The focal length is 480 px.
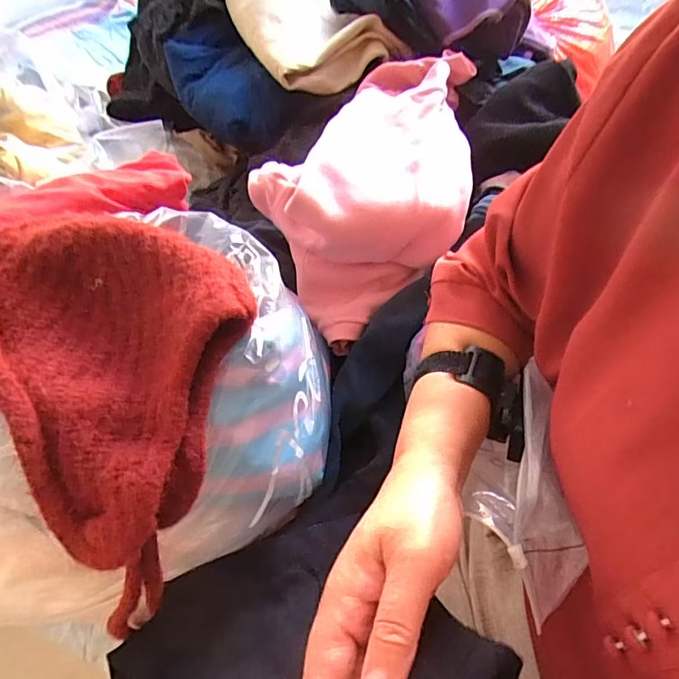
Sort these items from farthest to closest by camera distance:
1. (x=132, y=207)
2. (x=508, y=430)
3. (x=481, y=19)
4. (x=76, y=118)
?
(x=76, y=118) → (x=481, y=19) → (x=132, y=207) → (x=508, y=430)

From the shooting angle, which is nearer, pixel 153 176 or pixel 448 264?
pixel 448 264

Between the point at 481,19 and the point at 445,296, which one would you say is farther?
the point at 481,19

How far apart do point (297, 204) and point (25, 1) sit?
123.4 cm

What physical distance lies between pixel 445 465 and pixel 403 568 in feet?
0.231

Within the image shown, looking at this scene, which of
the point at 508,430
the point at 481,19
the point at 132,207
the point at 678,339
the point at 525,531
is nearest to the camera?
the point at 678,339

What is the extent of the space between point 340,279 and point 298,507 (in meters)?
0.257

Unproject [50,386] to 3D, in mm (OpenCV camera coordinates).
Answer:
(-210, 34, 370)

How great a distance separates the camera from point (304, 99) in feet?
2.113

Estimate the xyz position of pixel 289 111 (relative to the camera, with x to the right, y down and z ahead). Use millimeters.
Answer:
(-65, -305, 644)

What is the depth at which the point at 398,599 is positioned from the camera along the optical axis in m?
0.217

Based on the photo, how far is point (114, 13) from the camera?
0.965 meters

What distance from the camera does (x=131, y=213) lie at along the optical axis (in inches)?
19.75

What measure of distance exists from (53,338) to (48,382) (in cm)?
4.3

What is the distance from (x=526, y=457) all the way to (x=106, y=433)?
29.7 cm

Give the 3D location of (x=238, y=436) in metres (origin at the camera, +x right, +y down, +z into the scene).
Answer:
(-0.088, 0.086, 0.436)

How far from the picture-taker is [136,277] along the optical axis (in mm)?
404

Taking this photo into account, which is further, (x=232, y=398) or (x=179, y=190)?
(x=179, y=190)

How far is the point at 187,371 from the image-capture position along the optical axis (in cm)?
36.2

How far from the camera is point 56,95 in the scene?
2.149 feet

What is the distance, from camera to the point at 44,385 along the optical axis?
14.51 inches

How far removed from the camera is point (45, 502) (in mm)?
359

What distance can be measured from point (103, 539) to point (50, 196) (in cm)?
34.1
